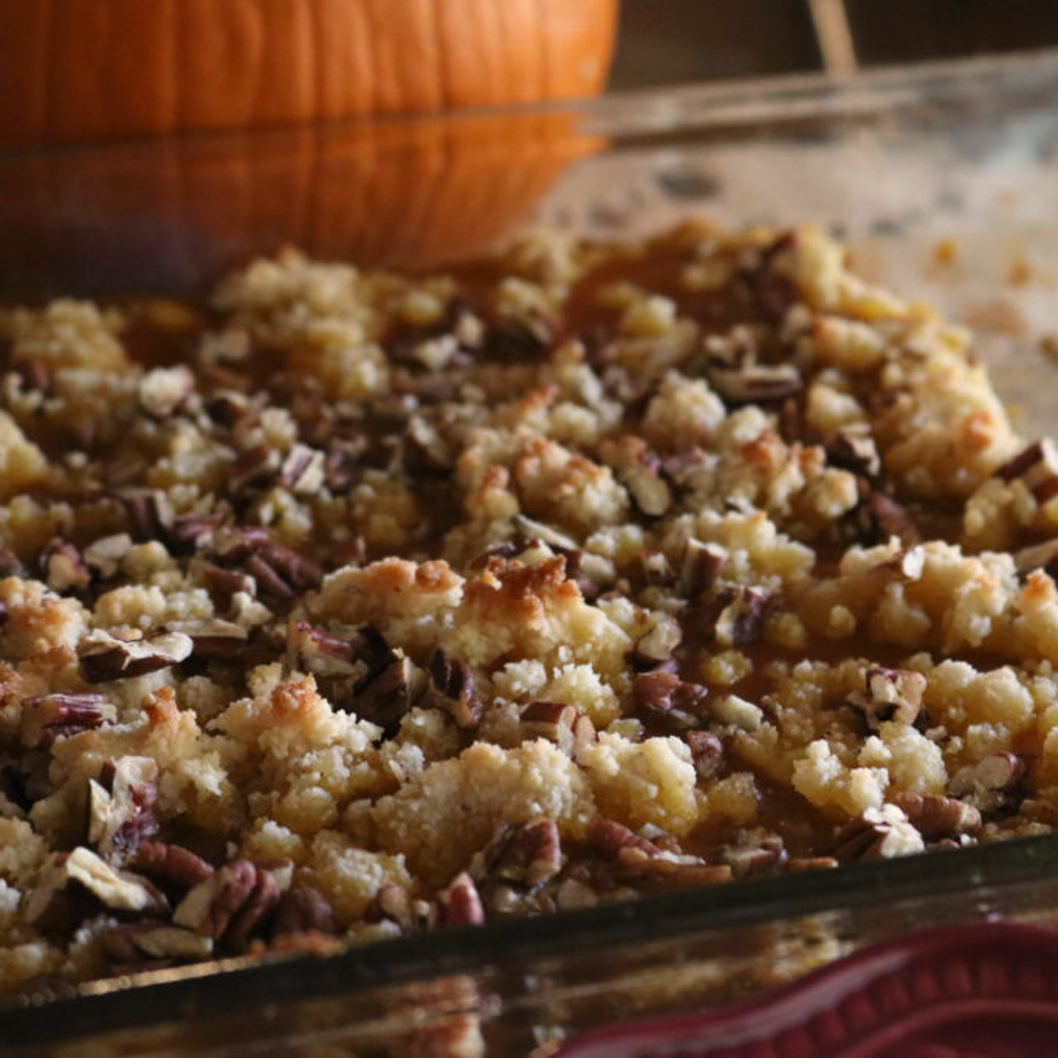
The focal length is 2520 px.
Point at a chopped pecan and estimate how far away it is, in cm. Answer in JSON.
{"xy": [90, 888], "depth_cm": 27.7}
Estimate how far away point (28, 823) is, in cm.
29.1
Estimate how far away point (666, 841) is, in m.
0.293
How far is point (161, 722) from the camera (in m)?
0.298
